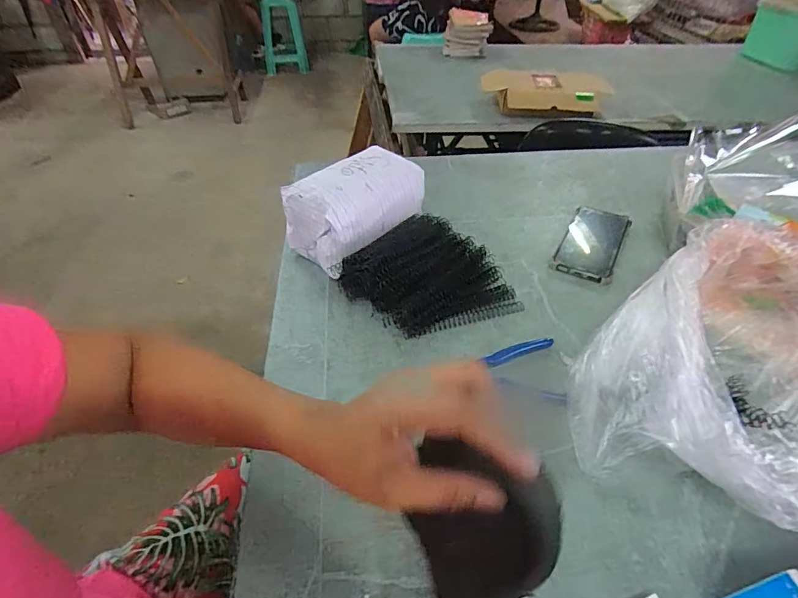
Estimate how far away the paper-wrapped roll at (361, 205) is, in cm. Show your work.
Opposite edges: (290, 248), (404, 157)
Real size across the view ≈ 19.8 cm
Apparent size = √((404 − 290)² + (248 − 157)²) = 146 px
Focal length ≈ 440 px
Depth = focal length × real size / apparent size = 440 × 19.8 / 146 = 59.7 cm
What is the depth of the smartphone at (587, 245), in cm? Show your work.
Opposite edges: (604, 210), (578, 277)
Real size across the view ≈ 10.3 cm
Apparent size = √((604 − 578)² + (277 − 210)²) = 72 px
Depth = focal length × real size / apparent size = 440 × 10.3 / 72 = 62.9 cm
